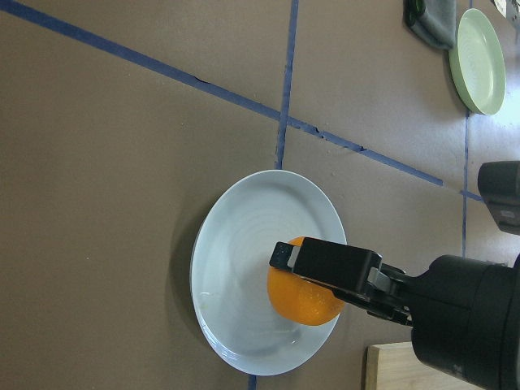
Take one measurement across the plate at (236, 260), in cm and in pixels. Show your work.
Physical span ≈ 18.7 cm
Opposite edges: (256, 374), (276, 170)
Apparent span = √((276 - 256)² + (374 - 170)²) = 205 px
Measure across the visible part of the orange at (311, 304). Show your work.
Physical span ≈ 5.9 cm
Opposite edges: (268, 286), (335, 315)
Apparent span = √((335 - 268)² + (315 - 286)²) = 73 px
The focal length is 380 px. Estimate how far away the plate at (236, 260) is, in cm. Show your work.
Distance = focal length × physical span / apparent span = 380 × 18.7 / 205 = 34.7 cm
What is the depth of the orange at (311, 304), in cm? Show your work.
Distance = focal length × physical span / apparent span = 380 × 5.9 / 73 = 30.7 cm
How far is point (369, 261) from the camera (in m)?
0.245
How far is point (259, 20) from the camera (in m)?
0.383
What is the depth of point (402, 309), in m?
0.254
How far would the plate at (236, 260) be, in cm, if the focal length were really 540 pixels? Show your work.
Distance = focal length × physical span / apparent span = 540 × 18.7 / 205 = 49.3 cm
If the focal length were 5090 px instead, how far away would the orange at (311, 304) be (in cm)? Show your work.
Distance = focal length × physical span / apparent span = 5090 × 5.9 / 73 = 411.4 cm
